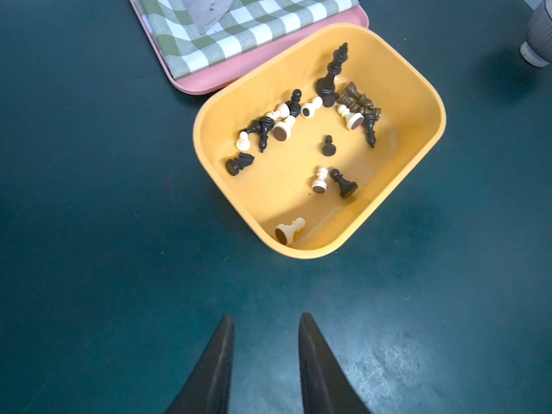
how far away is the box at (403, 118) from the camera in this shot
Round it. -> It's roughly 28cm from the lens.
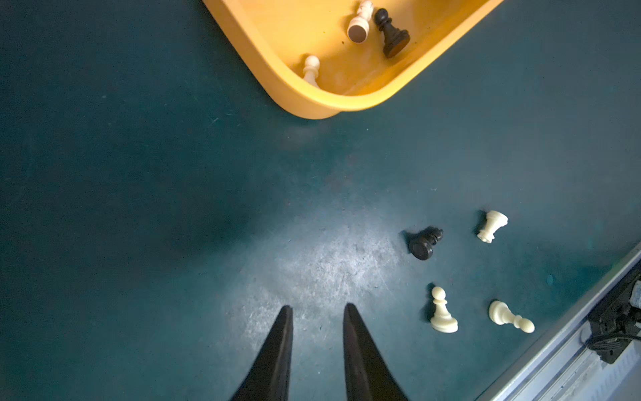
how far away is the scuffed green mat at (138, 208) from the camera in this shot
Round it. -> It's roughly 14cm from the lens.
